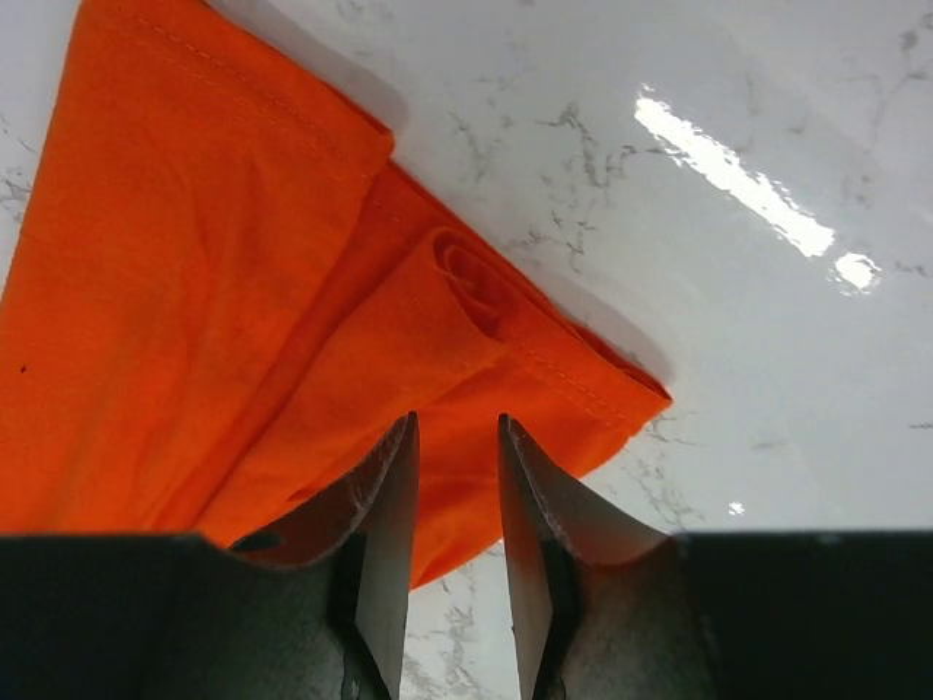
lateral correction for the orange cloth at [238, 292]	Left.
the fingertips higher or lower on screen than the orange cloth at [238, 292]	Lower.
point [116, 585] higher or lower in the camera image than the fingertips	Lower.
